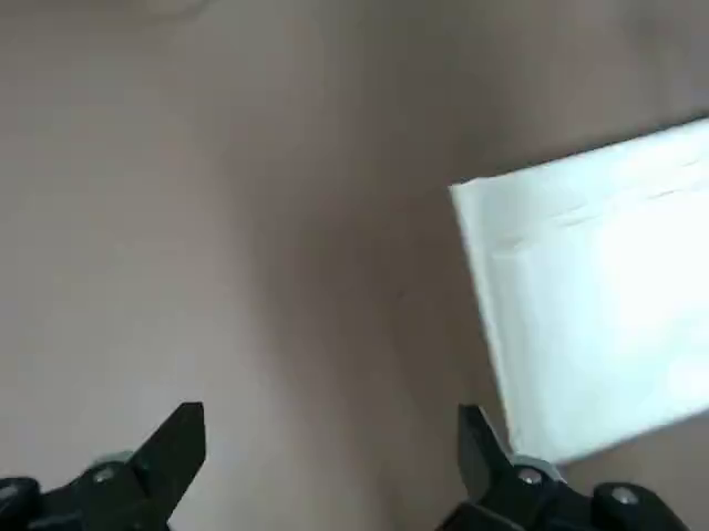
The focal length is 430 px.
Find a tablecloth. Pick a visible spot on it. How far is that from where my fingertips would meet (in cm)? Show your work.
Where the fingertips would meet: at (333, 410), depth ≈ 15.6 cm
Tablecloth: at (598, 311), depth ≈ 38.4 cm
Ahead = object depth − fingertip depth = 38.4 − 15.6 = 22.8 cm
Right of the fingertips ≈ 22.6 cm
Down from the fingertips ≈ -1.5 cm
Straight-line distance = √(ahead² + right² + down²) = √(22.8² + 22.6² + (-1.5)²) = 32.1 cm
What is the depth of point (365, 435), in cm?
36.1
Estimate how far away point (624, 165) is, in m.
0.385
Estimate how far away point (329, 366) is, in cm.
35.7
